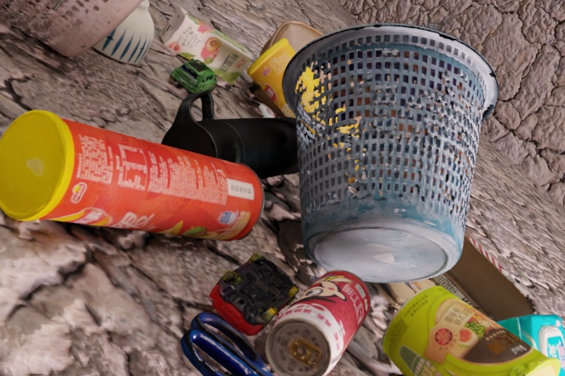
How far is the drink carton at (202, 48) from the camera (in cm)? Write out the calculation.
Edges: (168, 21), (247, 68)
Physical span across the view: about 12.8 cm
Span in pixels = sqrt((247 - 168)^2 + (68 - 21)^2) = 92 px
Focal length: about 780 px
Depth = focal length * physical span / span in pixels = 780 * 12.8 / 92 = 108.5 cm
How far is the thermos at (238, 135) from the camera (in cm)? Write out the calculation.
Edges: (175, 116), (298, 159)
Physical span across the view: about 13.5 cm
Span in pixels = sqrt((298 - 175)^2 + (159 - 116)^2) = 130 px
Depth = focal length * physical span / span in pixels = 780 * 13.5 / 130 = 81.0 cm
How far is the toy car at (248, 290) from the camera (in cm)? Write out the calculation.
Edges: (276, 265), (224, 319)
Physical span across the view: about 5.8 cm
Span in pixels = sqrt((276 - 224)^2 + (319 - 265)^2) = 75 px
Depth = focal length * physical span / span in pixels = 780 * 5.8 / 75 = 60.3 cm
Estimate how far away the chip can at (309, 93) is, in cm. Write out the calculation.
Edges: (265, 50), (356, 134)
Physical span across the view: about 17.0 cm
Span in pixels = sqrt((356 - 265)^2 + (134 - 50)^2) = 124 px
Depth = focal length * physical span / span in pixels = 780 * 17.0 / 124 = 106.9 cm
